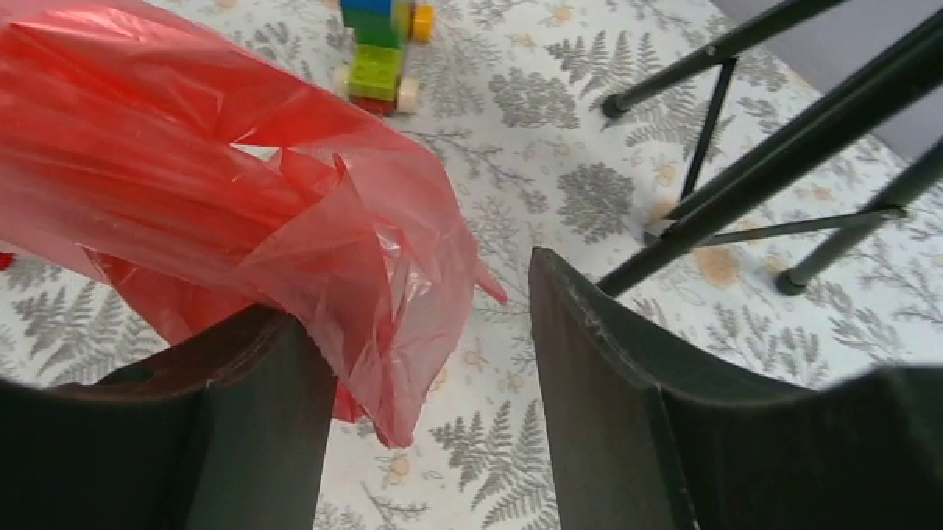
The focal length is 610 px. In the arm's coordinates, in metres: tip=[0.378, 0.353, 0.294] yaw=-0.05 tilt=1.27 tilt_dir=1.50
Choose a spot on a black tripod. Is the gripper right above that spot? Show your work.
Black tripod: pixel (903, 75)
Where the gripper would land: (420, 375)
Error right in the image ~ 0.137 m
Error up in the image ~ 0.059 m
Image right, in the arm's axes = (cos(yaw), sin(yaw)) = (cos(-0.05), sin(-0.05)) = (0.999, -0.050)
Image up, in the arm's axes = (-sin(yaw), cos(yaw)) = (0.050, 0.999)
Move = error right * image right + error up * image up = 0.137 * (0.999, -0.050) + 0.059 * (0.050, 0.999) = (0.140, 0.052) m
Goal = tip + move = (0.378, 0.353) + (0.140, 0.052) = (0.518, 0.405) m
Length of the move = sqrt(0.140**2 + 0.052**2) = 0.149 m
Lined up (within 0.02 m)? 0.149 >= 0.02, so no
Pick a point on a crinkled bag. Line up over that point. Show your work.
Crinkled bag: pixel (103, 114)
Where the gripper would land: (420, 375)
Error right in the image ~ -0.055 m
Error up in the image ~ 0.006 m
Image right, in the arm's axes = (cos(yaw), sin(yaw)) = (cos(-0.05), sin(-0.05)) = (0.999, -0.050)
Image up, in the arm's axes = (-sin(yaw), cos(yaw)) = (0.050, 0.999)
Move = error right * image right + error up * image up = -0.055 * (0.999, -0.050) + 0.006 * (0.050, 0.999) = (-0.055, 0.009) m
Goal = tip + move = (0.378, 0.353) + (-0.055, 0.009) = (0.323, 0.362) m
Length of the move = sqrt((-0.055)**2 + 0.009**2) = 0.056 m
Lined up before moving (within 0.02 m)? 0.056 >= 0.02, so no
